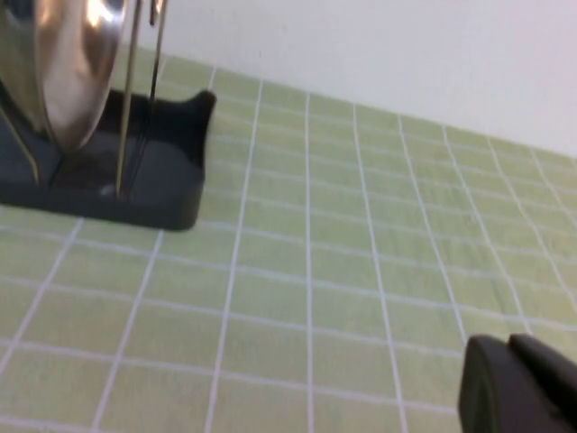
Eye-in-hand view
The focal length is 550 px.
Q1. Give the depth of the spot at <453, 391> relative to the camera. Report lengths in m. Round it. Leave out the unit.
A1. 0.31

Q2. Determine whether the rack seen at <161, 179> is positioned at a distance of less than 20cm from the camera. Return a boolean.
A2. false

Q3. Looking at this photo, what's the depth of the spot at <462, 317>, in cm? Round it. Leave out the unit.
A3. 36

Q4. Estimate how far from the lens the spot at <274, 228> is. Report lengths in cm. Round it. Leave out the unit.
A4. 38

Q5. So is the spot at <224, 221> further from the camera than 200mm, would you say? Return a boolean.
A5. true

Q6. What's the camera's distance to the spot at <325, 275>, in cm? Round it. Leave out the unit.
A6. 36

